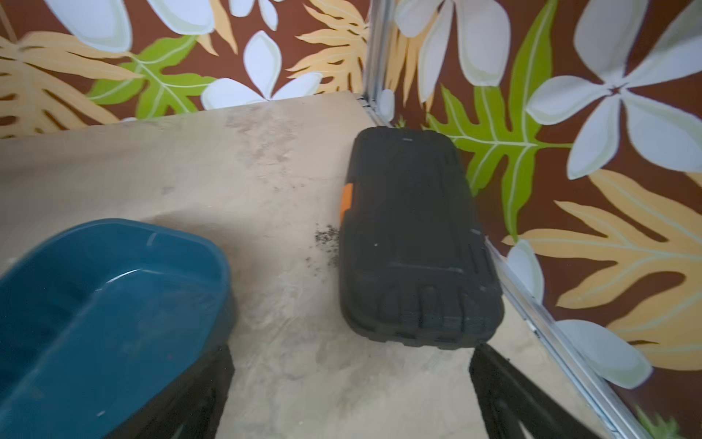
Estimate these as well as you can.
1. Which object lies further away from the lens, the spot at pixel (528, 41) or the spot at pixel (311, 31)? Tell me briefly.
I'd go with the spot at pixel (311, 31).
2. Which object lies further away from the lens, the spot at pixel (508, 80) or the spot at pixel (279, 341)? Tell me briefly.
I'd go with the spot at pixel (508, 80).
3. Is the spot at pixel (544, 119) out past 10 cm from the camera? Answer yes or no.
yes
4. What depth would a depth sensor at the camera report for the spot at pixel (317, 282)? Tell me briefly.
About 26.6 cm from the camera.
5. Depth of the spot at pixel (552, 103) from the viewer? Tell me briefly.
Looks like 25.0 cm.
